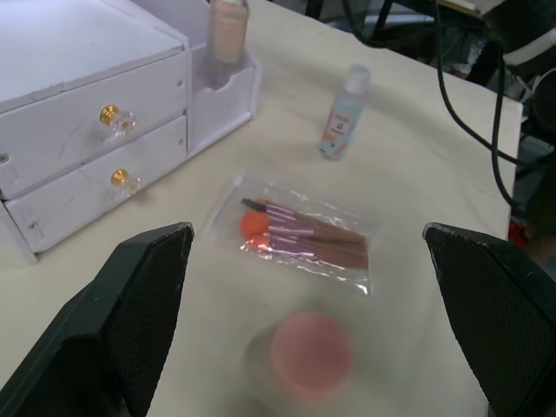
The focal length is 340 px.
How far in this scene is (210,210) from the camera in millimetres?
313

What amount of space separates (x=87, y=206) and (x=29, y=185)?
0.048 metres

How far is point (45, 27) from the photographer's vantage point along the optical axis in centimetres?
25.4

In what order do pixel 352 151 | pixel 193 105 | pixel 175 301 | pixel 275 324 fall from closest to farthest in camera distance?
pixel 175 301 → pixel 275 324 → pixel 193 105 → pixel 352 151

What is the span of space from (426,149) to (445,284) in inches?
15.80

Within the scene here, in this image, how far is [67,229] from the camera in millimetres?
252

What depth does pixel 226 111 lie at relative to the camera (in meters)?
0.364

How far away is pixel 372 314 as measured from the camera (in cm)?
26.2

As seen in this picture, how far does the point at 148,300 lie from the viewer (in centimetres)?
7.0

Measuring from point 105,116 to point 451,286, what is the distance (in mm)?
231

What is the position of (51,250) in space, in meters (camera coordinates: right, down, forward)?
(-0.172, 0.034, 0.257)

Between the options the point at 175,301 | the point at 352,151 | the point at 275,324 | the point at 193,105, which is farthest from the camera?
the point at 352,151

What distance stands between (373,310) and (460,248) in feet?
0.651

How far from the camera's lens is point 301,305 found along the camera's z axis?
0.848 ft

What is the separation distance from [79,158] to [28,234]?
61mm

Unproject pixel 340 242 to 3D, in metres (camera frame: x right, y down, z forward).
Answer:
(0.057, 0.033, 0.305)

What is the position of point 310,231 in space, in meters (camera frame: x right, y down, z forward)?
(0.029, 0.023, 0.305)

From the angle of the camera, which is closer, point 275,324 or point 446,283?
point 446,283

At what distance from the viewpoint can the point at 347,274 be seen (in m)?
0.286

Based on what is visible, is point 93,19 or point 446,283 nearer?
point 446,283

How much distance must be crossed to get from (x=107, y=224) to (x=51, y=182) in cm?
6.7

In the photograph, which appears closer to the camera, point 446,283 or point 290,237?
point 446,283

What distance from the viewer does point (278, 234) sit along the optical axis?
0.296 metres
